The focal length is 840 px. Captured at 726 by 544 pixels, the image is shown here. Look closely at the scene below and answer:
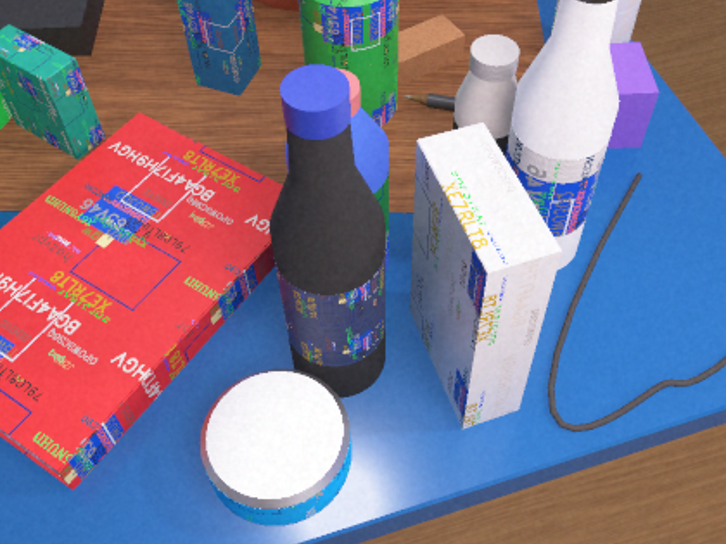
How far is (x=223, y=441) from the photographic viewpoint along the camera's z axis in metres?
0.477

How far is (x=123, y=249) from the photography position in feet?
1.858

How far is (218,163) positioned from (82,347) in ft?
0.549

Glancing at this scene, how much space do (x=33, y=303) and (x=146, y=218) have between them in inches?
3.60

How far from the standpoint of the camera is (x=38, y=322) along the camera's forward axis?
535mm

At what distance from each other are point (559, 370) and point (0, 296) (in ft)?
1.185

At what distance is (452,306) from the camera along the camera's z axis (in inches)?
17.99

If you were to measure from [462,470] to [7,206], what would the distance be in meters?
0.384

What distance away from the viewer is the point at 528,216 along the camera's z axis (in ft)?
1.308

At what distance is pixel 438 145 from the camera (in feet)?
1.402

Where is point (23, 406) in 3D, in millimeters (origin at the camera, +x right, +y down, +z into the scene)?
(-199, 79, 501)

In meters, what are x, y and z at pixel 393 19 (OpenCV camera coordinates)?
(0.022, -0.179, 0.588)

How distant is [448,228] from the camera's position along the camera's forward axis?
1.381 feet

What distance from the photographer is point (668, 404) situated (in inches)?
20.52
